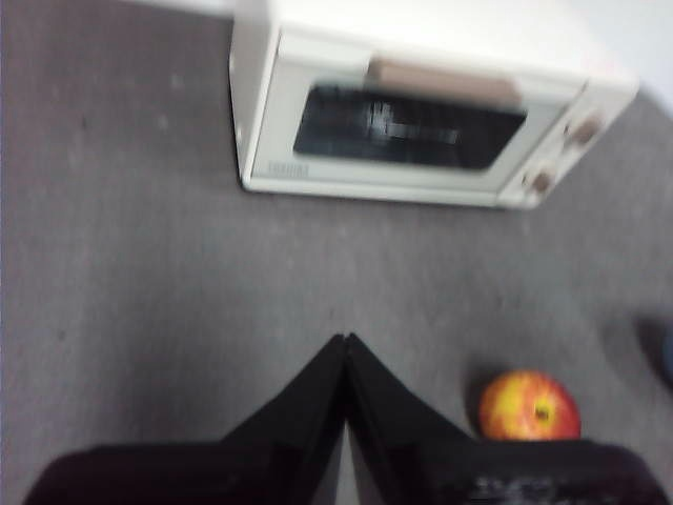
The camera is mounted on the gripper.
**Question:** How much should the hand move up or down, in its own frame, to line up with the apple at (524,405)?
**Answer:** Go 17.0 cm down.

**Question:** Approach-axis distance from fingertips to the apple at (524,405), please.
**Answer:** The apple at (524,405) is 20.2 cm ahead.

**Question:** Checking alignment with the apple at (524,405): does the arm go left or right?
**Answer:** Should be right.

